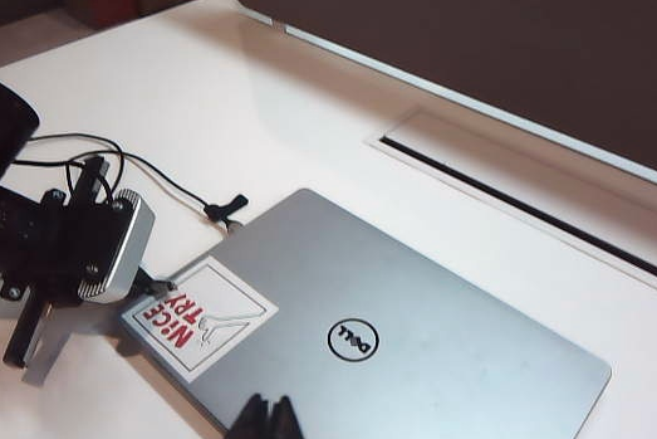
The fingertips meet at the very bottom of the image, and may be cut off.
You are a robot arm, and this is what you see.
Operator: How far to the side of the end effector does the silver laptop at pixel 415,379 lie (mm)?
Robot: Looks like 70 millimeters right.
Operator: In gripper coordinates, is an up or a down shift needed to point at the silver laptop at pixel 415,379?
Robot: It's down.
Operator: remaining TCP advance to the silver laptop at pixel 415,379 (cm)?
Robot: Looks like 23.0 centimeters.
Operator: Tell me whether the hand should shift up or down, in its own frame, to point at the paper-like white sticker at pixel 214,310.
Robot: It's down in the gripper's frame.
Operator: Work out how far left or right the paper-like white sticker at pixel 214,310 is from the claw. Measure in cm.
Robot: 8.9 centimeters left, roughly.
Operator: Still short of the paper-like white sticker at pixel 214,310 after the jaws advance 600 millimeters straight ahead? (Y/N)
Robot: N.
